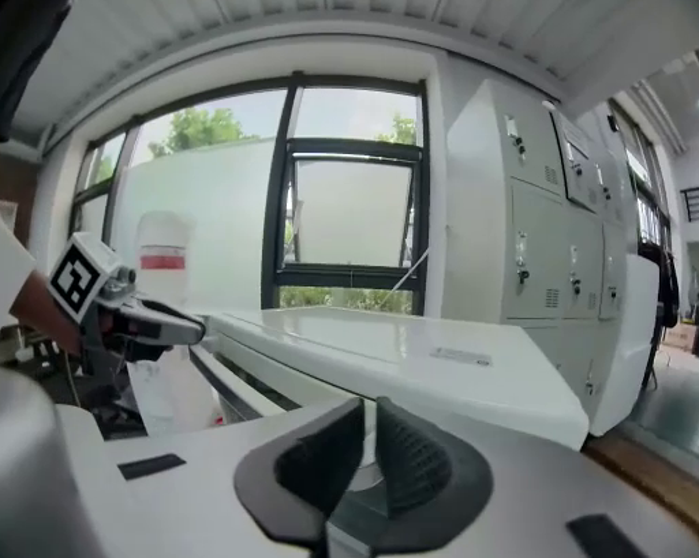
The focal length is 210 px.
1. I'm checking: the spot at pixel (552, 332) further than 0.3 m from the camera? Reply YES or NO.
YES
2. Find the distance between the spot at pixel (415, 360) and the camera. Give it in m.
0.14 m
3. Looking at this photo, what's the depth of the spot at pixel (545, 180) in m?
0.52 m
